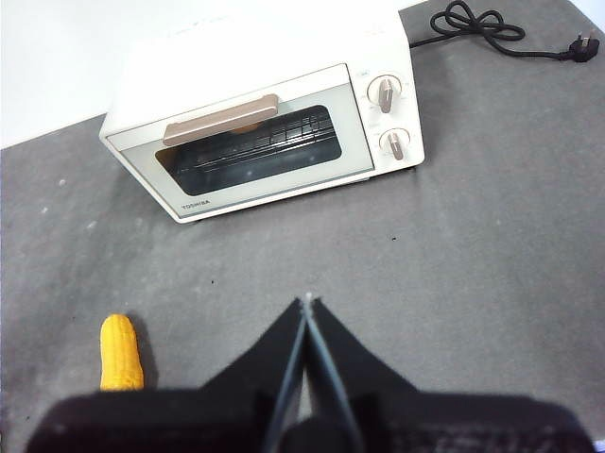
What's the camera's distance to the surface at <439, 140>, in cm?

About 60.3 cm.

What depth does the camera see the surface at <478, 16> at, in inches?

That's 27.4 in.

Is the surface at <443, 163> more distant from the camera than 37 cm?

Yes.

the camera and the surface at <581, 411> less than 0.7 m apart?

Yes.

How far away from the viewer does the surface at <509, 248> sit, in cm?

It's roughly 47.7 cm from the lens.

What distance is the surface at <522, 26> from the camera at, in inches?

27.2 in, roughly.

